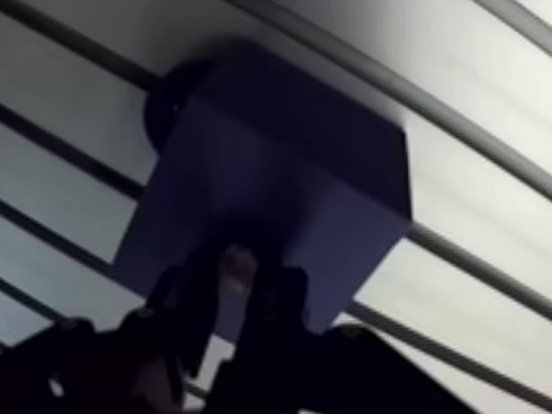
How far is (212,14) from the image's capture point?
0.23m

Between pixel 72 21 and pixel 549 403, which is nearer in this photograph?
pixel 72 21

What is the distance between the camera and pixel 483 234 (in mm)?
251

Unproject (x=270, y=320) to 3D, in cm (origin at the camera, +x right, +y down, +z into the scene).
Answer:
(-0.1, 2.6, 13.8)

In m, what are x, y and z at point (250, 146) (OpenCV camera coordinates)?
(-0.007, -0.017, 0.167)

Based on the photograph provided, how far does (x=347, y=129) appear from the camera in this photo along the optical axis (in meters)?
0.20

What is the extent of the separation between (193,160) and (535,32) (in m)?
0.14

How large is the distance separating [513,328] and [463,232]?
62 millimetres

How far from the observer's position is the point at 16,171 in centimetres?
27.3

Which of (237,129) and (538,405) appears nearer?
(237,129)

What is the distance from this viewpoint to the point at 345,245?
0.579ft

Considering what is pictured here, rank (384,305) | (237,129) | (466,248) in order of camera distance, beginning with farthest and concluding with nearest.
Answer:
(384,305)
(466,248)
(237,129)

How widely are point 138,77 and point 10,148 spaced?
0.254 feet

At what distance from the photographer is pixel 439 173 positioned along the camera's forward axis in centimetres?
24.1

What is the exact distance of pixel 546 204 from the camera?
0.786 ft

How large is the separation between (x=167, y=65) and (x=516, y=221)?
0.531ft

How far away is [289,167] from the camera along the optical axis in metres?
0.17

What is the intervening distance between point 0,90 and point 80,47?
1.82 inches

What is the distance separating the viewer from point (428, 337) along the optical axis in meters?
0.28

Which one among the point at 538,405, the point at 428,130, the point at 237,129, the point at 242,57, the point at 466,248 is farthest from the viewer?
the point at 538,405

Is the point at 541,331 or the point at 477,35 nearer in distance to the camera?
the point at 477,35

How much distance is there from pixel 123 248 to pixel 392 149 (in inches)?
3.85

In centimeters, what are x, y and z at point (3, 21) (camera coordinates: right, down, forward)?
(-12.2, -8.2, 23.8)
